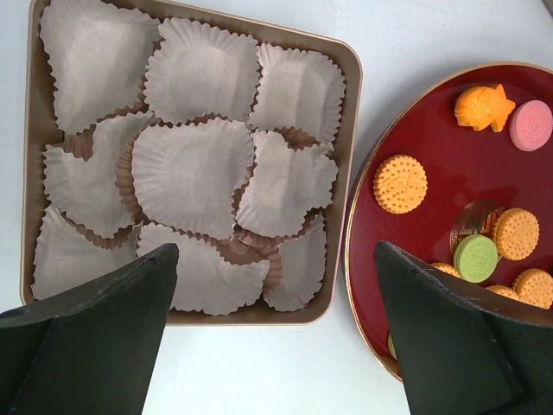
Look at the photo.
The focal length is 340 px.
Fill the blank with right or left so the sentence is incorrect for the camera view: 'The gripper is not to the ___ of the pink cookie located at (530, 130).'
left
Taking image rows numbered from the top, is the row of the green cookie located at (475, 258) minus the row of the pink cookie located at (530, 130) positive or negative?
positive
